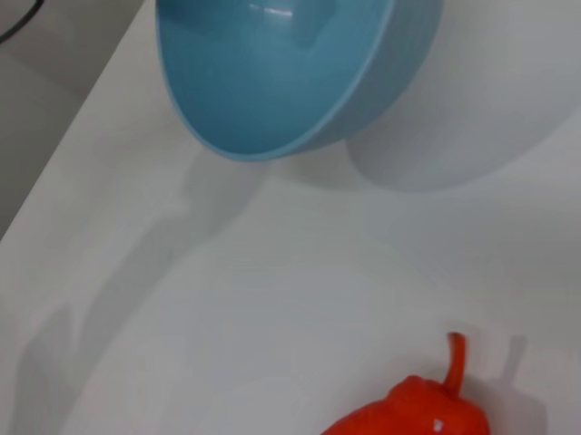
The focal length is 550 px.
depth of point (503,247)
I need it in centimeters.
about 25.7 cm
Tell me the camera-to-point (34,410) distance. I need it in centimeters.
about 43.8 cm
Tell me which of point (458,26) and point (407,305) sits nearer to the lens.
point (407,305)
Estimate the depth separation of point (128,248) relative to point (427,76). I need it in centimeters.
about 12.8 cm
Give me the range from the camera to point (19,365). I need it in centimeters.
about 48.6 cm
